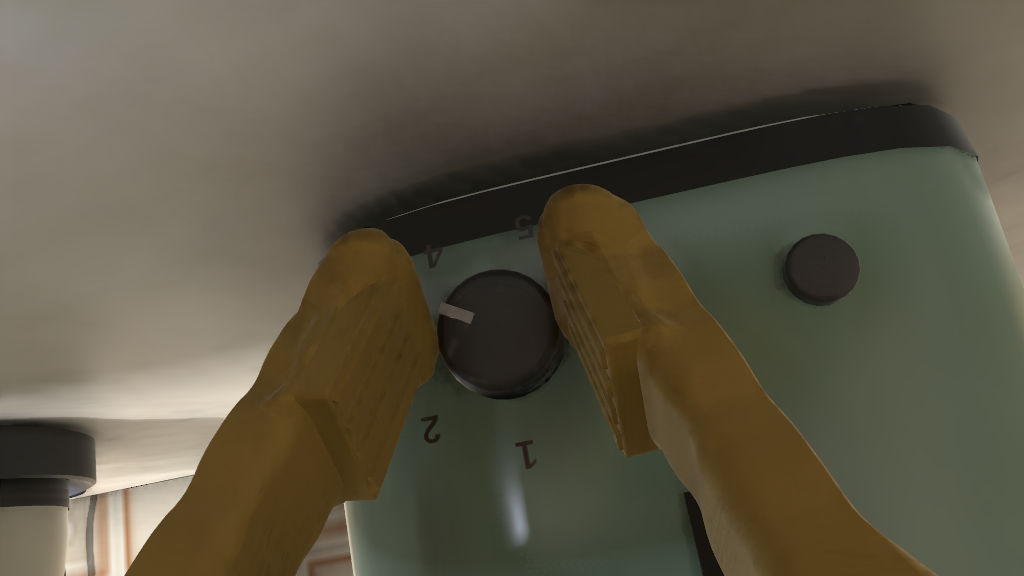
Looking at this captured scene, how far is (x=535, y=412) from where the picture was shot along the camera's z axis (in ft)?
0.466

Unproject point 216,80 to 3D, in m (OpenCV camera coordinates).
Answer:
(-0.045, -0.031, 0.114)

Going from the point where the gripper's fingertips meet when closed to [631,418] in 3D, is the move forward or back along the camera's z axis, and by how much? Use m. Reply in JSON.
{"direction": "back", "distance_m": 0.033}

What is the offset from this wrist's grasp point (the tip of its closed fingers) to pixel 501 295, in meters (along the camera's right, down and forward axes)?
(0.003, 0.003, 0.001)

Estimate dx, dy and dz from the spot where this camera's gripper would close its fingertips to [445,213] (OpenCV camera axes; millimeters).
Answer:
(-9, -14, 19)

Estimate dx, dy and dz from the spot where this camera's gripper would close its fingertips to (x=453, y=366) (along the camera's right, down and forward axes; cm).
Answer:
(-0.6, 1.6, 0.0)

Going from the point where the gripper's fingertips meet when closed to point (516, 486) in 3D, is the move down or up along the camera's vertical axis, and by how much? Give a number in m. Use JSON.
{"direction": "down", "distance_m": 0.038}

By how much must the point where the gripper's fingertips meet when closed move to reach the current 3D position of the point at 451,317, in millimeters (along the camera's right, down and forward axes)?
(-6, 7, 0)

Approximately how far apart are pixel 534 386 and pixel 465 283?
23mm

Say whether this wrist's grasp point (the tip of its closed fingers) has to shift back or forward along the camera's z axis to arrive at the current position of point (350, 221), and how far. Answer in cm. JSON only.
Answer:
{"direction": "forward", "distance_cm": 3.9}

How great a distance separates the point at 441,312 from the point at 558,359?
2.3 cm

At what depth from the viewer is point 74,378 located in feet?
0.864

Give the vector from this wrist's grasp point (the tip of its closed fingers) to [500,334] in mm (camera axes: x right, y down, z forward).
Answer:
(3, 10, -1)

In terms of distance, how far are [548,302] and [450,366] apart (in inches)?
0.83

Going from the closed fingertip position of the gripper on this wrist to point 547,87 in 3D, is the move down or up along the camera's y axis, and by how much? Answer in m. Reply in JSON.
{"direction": "up", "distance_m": 0.034}

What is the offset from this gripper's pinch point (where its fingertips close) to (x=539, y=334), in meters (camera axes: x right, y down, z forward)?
(0.010, 0.010, -0.002)

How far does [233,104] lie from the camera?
0.121 meters

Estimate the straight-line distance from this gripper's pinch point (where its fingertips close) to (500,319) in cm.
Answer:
0.8

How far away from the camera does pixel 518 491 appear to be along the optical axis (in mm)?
140

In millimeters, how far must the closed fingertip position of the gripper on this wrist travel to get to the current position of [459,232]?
21
